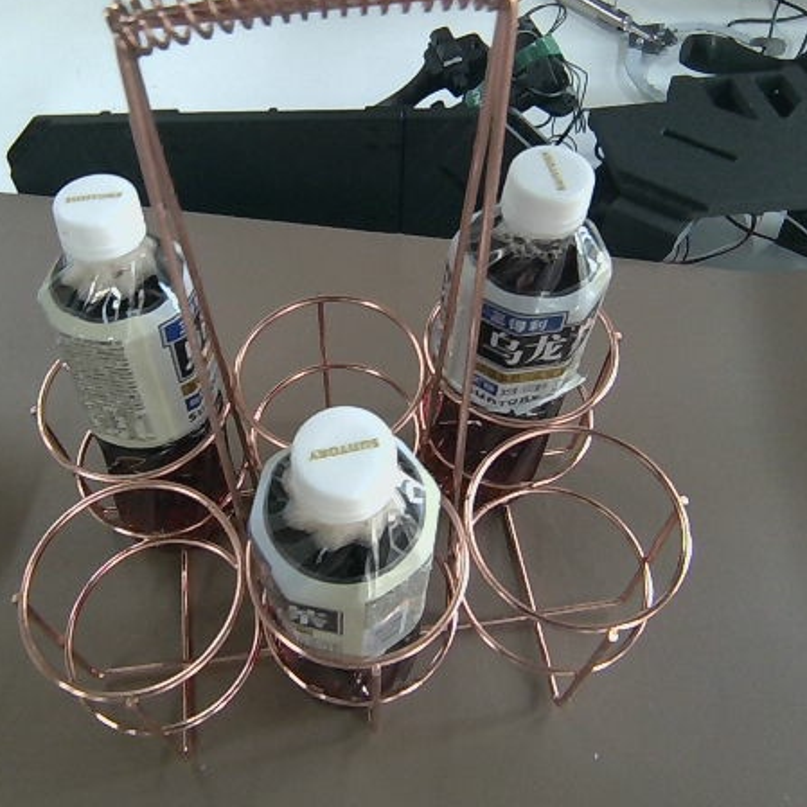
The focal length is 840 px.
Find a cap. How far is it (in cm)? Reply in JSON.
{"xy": [99, 214], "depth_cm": 29.2}
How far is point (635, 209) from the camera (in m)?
0.555
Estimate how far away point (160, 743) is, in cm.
39.4
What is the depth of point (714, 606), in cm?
42.0
